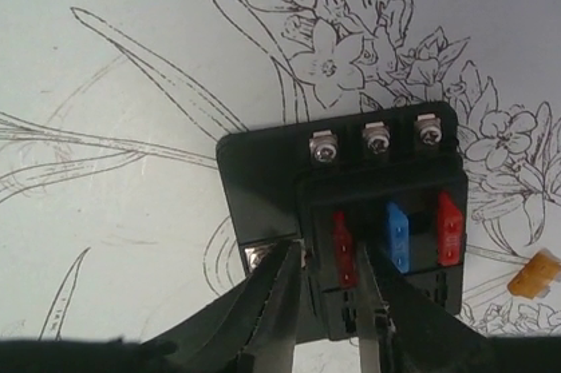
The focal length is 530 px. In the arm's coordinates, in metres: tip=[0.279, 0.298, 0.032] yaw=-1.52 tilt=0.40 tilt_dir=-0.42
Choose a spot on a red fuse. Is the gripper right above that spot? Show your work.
Red fuse: at (451, 219)
Going straight down, the gripper lands at: (313, 246)
Gap right in the image ≈ 0.038 m
Gap up in the image ≈ 0.009 m
Image right, in the arm's axes = (cos(yaw), sin(yaw)) = (cos(-1.52), sin(-1.52)) = (0.051, -0.999)
Image up, in the arm's axes = (-sin(yaw), cos(yaw)) = (0.999, 0.051)
Move = gap right × image right + gap up × image up = 0.038 × (0.051, -0.999) + 0.009 × (0.999, 0.051) = (0.011, -0.038) m
New position = tip + move = (0.279, 0.298) + (0.011, -0.038) = (0.290, 0.260) m
Length of the move = √(0.011² + (-0.038)²) = 0.040 m
Lined up (within 0.02 m)? 0.040 ≥ 0.02, so no
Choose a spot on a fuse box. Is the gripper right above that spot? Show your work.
Fuse box: at (335, 183)
Going straight down, the gripper lands at: (313, 246)
Gap right in the image ≈ 0.007 m
Gap up in the image ≈ 0.018 m
Image right, in the arm's axes = (cos(yaw), sin(yaw)) = (cos(-1.52), sin(-1.52)) = (0.051, -0.999)
Image up, in the arm's axes = (-sin(yaw), cos(yaw)) = (0.999, 0.051)
Move = gap right × image right + gap up × image up = 0.007 × (0.051, -0.999) + 0.018 × (0.999, 0.051) = (0.018, -0.006) m
New position = tip + move = (0.279, 0.298) + (0.018, -0.006) = (0.297, 0.292) m
Length of the move = √(0.018² + (-0.006)²) = 0.019 m
Lined up (within 0.02 m)? 0.019 < 0.02, so yes
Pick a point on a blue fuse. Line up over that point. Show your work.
Blue fuse: at (398, 221)
Going straight down, the gripper lands at: (313, 246)
Gap right in the image ≈ 0.023 m
Gap up in the image ≈ 0.011 m
Image right, in the arm's axes = (cos(yaw), sin(yaw)) = (cos(-1.52), sin(-1.52)) = (0.051, -0.999)
Image up, in the arm's axes = (-sin(yaw), cos(yaw)) = (0.999, 0.051)
Move = gap right × image right + gap up × image up = 0.023 × (0.051, -0.999) + 0.011 × (0.999, 0.051) = (0.012, -0.022) m
New position = tip + move = (0.279, 0.298) + (0.012, -0.022) = (0.291, 0.276) m
Length of the move = √(0.012² + (-0.022)²) = 0.025 m
Lined up already (within 0.02 m)? 0.025 ≥ 0.02, so no
